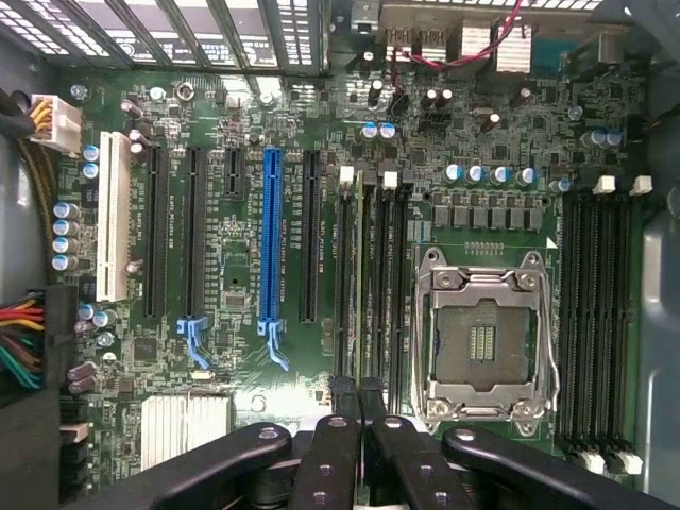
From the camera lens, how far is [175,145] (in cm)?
22.4

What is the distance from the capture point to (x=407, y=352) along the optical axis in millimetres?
228

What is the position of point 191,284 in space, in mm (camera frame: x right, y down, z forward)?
(-77, 13, 219)

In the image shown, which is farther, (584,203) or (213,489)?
(584,203)

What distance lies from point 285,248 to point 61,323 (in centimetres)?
11.8

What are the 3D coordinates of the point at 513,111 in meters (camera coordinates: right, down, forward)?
(0.097, -0.083, 0.231)

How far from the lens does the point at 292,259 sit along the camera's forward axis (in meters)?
0.227

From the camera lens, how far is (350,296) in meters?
0.226

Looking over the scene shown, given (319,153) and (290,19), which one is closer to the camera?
(290,19)

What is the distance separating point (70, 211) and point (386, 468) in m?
0.206

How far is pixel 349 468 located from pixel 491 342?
164 millimetres

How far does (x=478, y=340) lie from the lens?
228mm

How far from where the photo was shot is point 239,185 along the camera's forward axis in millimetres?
217

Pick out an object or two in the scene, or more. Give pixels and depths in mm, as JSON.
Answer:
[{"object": "ram", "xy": [359, 286], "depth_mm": 223}, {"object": "empty processor socket", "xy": [483, 341], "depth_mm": 228}]

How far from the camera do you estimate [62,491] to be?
0.213 m

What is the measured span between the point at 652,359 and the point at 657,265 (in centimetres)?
5.2

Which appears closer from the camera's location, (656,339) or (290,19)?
(290,19)

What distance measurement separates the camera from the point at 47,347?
20.0cm
